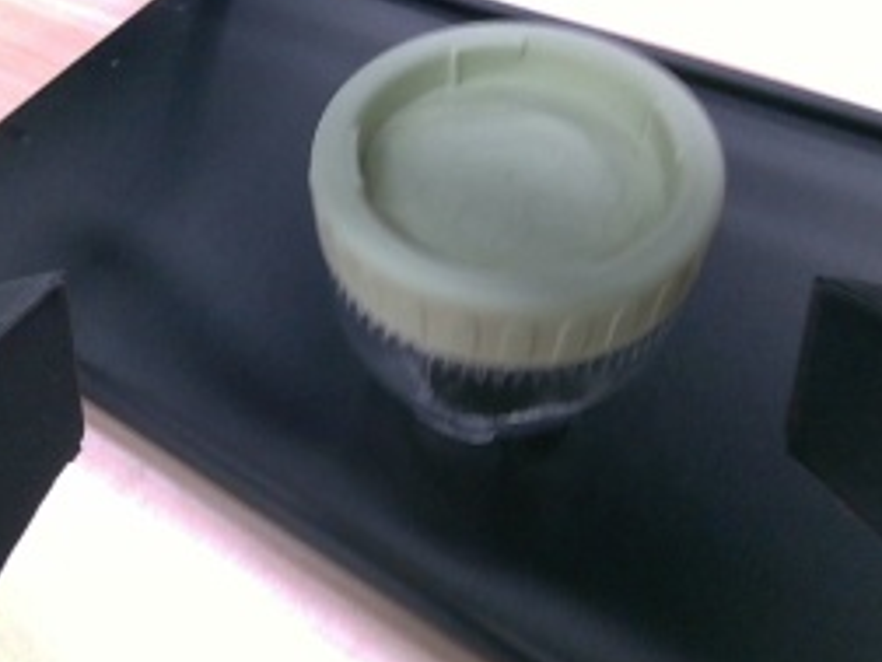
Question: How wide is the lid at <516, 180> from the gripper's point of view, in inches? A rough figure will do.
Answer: 3 inches.

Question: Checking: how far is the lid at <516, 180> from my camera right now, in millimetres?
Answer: 154 millimetres.

